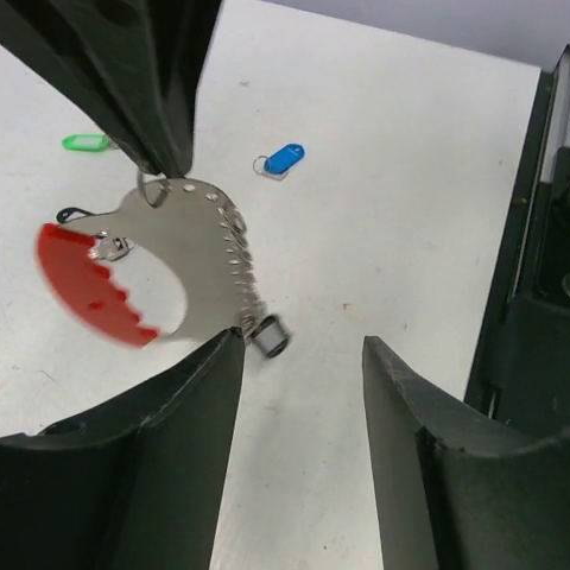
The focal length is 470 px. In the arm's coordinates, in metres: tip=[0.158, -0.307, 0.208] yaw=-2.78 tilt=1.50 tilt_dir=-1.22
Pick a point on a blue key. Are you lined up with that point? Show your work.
Blue key: at (290, 154)
Where the gripper would land if it went straight down: (297, 484)
Offset right in the picture ≈ -0.017 m
Offset up in the picture ≈ 0.308 m
Picture right, in the arm's axes = (cos(yaw), sin(yaw)) = (cos(-2.78), sin(-2.78)) = (-0.935, -0.354)
Picture up, in the arm's axes = (-sin(yaw), cos(yaw)) = (0.354, -0.935)
Move = offset right · picture right + offset up · picture up = -0.017 · (-0.935, -0.354) + 0.308 · (0.354, -0.935) = (0.125, -0.282) m
Target = tip + move = (0.158, -0.307) + (0.125, -0.282) = (0.283, -0.589) m
Length of the move = √(0.125² + (-0.282)²) = 0.308 m
Lined up (within 0.02 m)? 0.308 ≥ 0.02, so no
